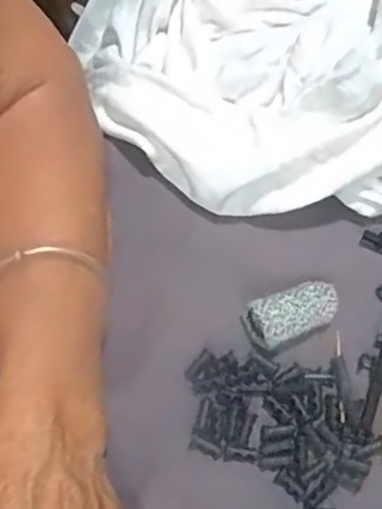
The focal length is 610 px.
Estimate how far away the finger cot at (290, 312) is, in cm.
31.3
